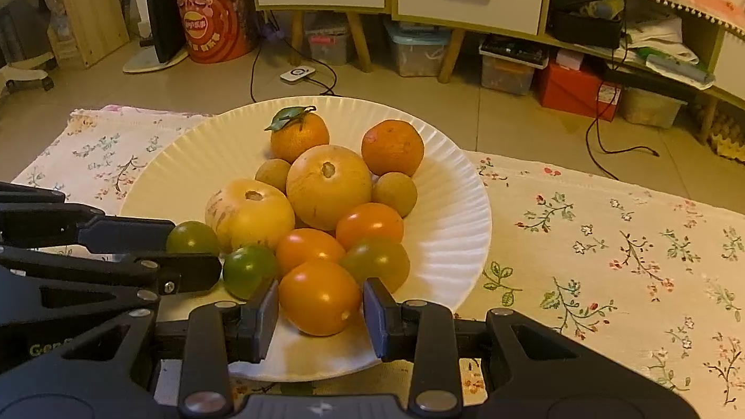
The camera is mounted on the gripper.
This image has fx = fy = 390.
please estimate depth for the floral cloth near [635, 272]
Measure in millimeters. -> ~188 millimetres.
How wide do my fingers need to spread to hold the orange tomato near [318, 295] in millimeters? -> ~33 millimetres.
Give an estimate of the distance between the orange tomato near [318, 295] and the green leaf near [289, 115]. Measure in millimeters. -> ~127 millimetres.
Which one's nearer, the orange tomato near [318, 295] or the white ribbed plate? -> The orange tomato.
